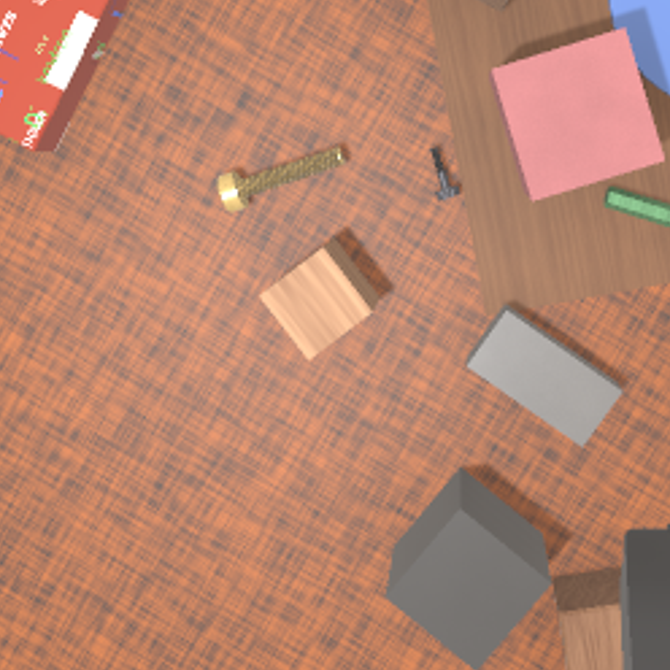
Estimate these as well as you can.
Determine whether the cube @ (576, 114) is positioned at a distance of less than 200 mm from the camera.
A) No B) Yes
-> A
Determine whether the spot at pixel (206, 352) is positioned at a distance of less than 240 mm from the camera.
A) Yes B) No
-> B
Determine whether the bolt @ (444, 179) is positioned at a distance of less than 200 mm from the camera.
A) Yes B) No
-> B
